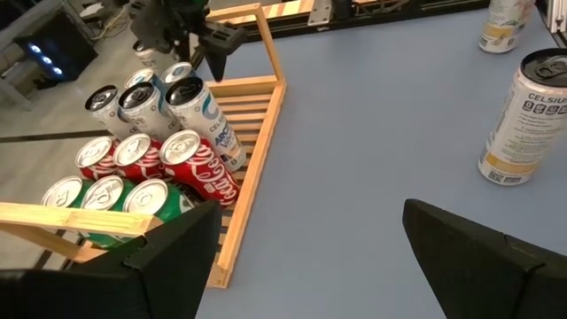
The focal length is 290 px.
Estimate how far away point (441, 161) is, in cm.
38.8
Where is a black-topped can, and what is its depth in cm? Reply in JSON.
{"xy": [101, 105], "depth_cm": 38.3}
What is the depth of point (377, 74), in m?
0.530
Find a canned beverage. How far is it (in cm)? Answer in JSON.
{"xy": [193, 106], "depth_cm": 34.5}
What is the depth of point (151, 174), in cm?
35.1
